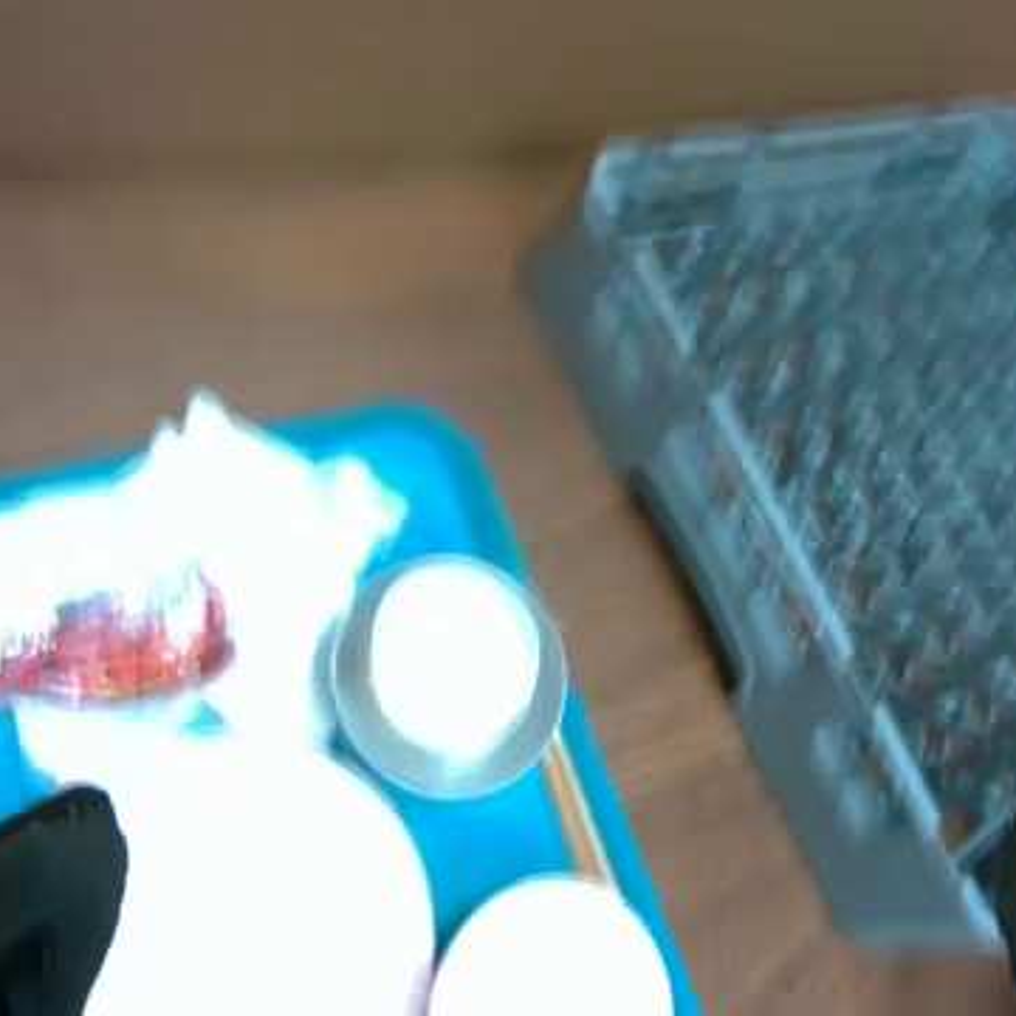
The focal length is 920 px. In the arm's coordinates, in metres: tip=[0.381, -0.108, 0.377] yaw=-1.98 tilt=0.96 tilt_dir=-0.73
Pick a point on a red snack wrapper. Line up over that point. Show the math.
Red snack wrapper: at (119, 653)
Going straight down, the gripper lands at: (208, 909)
Gap right in the image ≈ -0.056 m
Gap up in the image ≈ 0.104 m
Image right, in the arm's axes = (cos(yaw), sin(yaw)) = (cos(-1.98), sin(-1.98)) = (-0.398, -0.917)
Image up, in the arm's axes = (-sin(yaw), cos(yaw)) = (0.917, -0.398)
Move = gap right · image right + gap up · image up = -0.056 · (-0.398, -0.917) + 0.104 · (0.917, -0.398) = (0.118, 0.010) m
New position = tip + move = (0.381, -0.108) + (0.118, 0.010) = (0.499, -0.098) m
Length of the move = √(0.118² + 0.010²) = 0.118 m
Lined up before the move (within 0.02 m)? 0.118 ≥ 0.02, so no
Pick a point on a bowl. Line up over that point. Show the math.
Bowl: at (421, 633)
Going straight down, the gripper lands at: (208, 909)
Gap right in the image ≈ 0.065 m
Gap up in the image ≈ 0.112 m
Image right, in the arm's axes = (cos(yaw), sin(yaw)) = (cos(-1.98), sin(-1.98)) = (-0.398, -0.917)
Image up, in the arm's axes = (-sin(yaw), cos(yaw)) = (0.917, -0.398)
Move = gap right · image right + gap up · image up = 0.065 · (-0.398, -0.917) + 0.112 · (0.917, -0.398) = (0.077, -0.104) m
New position = tip + move = (0.381, -0.108) + (0.077, -0.104) = (0.458, -0.212) m
Length of the move = √(0.077² + (-0.104)²) = 0.129 m
Lined up before the move (within 0.02 m)? 0.129 ≥ 0.02, so no
